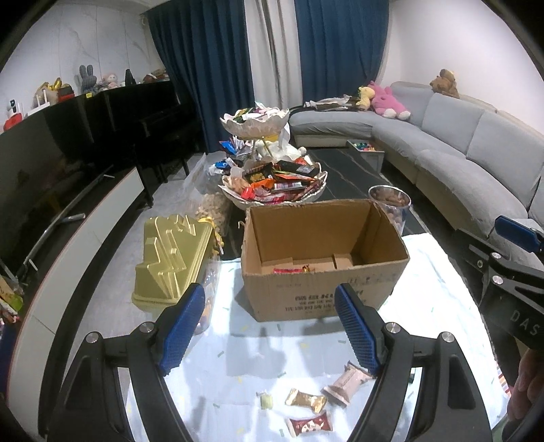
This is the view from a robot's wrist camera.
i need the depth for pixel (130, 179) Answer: I'd estimate 1266 millimetres.
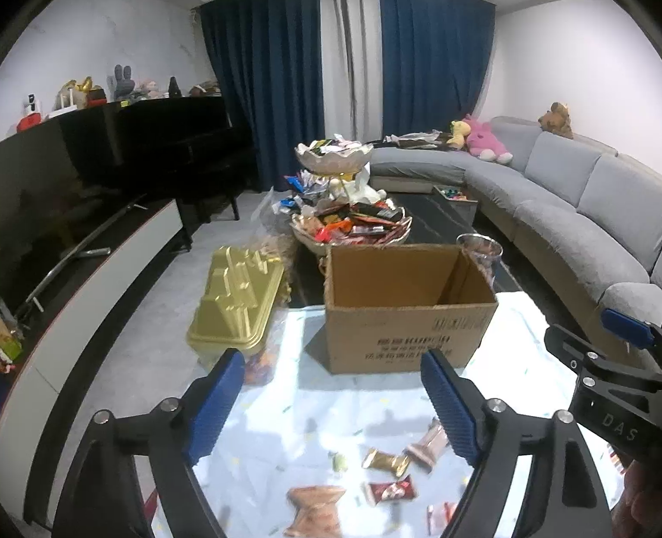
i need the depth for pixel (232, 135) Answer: I'd estimate 2090 millimetres.
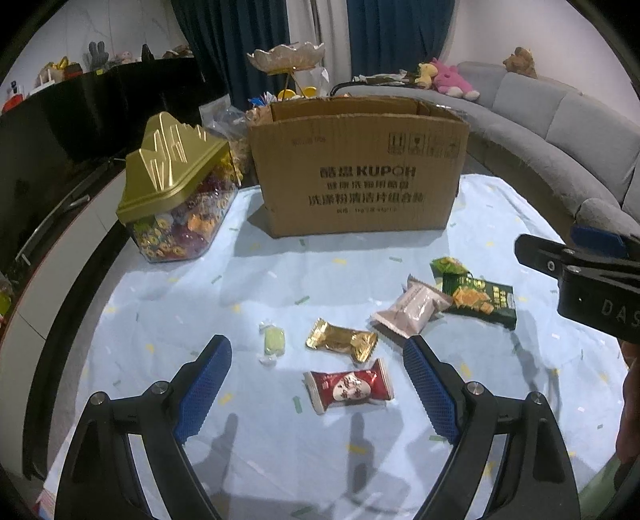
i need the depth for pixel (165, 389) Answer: I'd estimate 67 millimetres.
